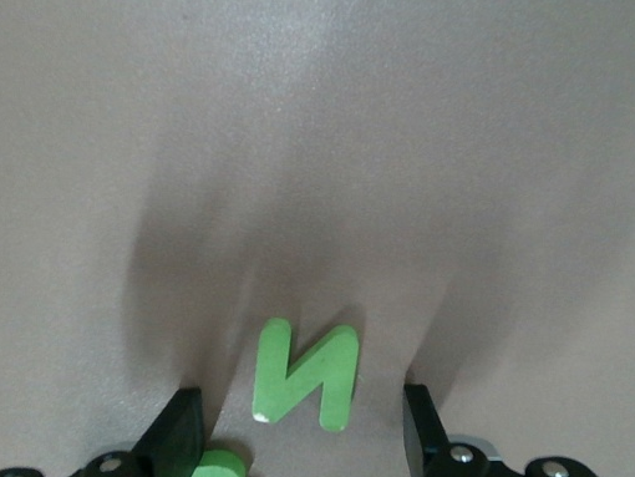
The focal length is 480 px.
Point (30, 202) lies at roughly 14.1 centimetres from the camera.
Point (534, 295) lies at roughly 14.7 centimetres from the camera.
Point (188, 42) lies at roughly 13.3 centimetres from the camera.
